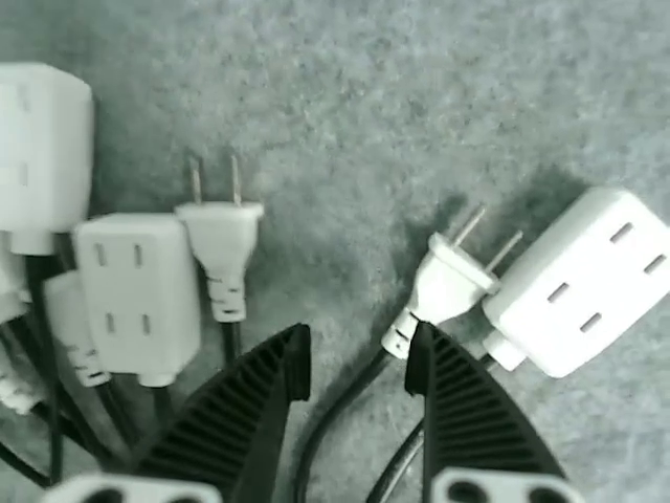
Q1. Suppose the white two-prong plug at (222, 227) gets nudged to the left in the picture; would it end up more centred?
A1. no

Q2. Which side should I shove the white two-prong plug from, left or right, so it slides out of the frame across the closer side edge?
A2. right

